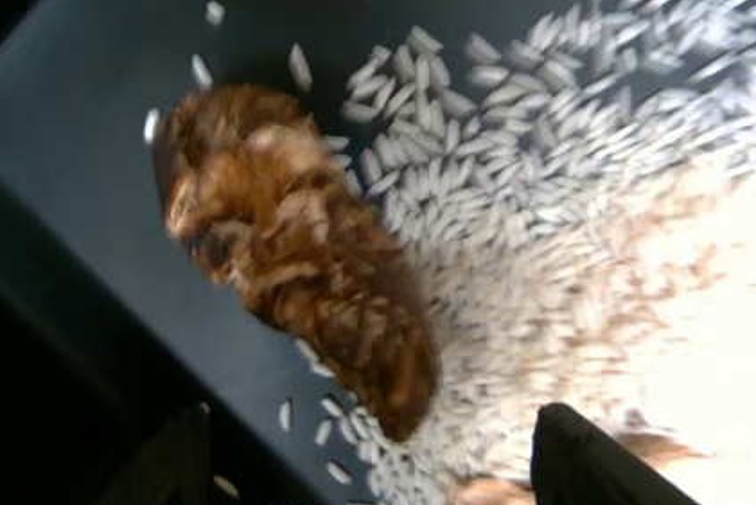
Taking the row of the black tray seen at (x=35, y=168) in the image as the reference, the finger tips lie below it.
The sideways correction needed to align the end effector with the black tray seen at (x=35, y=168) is 6.8 centimeters left.
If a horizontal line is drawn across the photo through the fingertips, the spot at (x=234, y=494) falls below it.
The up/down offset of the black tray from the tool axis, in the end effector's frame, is 3.0 centimeters up.
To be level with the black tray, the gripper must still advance 4.0 centimeters.
